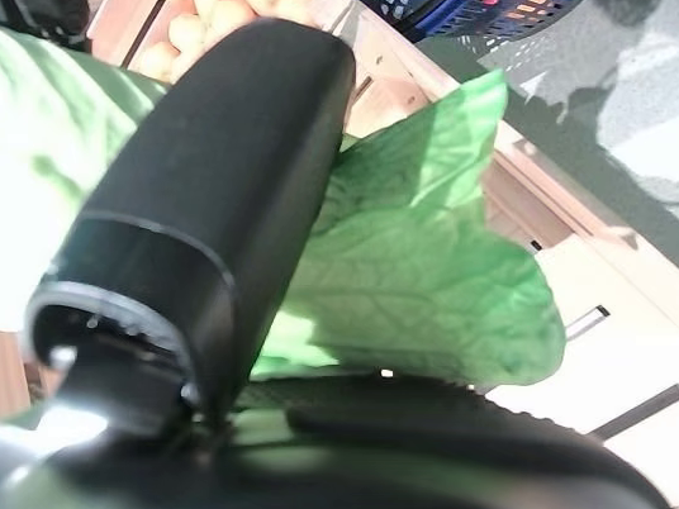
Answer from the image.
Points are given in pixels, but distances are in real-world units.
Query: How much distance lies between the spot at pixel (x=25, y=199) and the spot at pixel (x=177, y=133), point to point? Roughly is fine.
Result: 5 centimeters
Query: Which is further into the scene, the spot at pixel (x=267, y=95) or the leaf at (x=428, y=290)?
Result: the leaf at (x=428, y=290)
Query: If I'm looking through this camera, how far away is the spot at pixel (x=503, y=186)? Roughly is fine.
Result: 32 centimeters
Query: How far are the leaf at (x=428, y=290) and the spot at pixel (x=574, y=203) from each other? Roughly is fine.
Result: 19 centimeters
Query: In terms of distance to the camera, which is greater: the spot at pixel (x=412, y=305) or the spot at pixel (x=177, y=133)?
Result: the spot at pixel (x=412, y=305)
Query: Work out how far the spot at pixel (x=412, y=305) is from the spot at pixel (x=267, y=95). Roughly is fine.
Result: 6 centimeters
